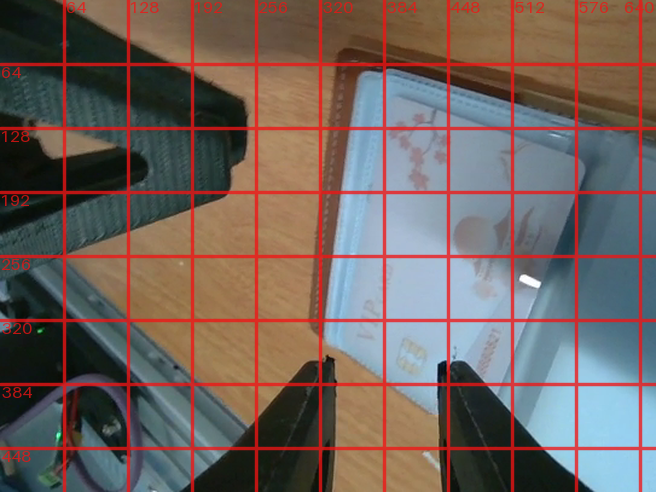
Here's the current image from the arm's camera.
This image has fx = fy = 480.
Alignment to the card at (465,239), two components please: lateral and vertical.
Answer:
20 mm right; 13 mm up
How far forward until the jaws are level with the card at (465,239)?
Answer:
37 mm
